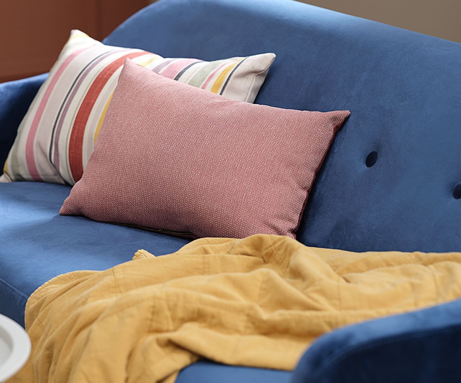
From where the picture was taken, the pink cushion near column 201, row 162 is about 1.9 metres away.
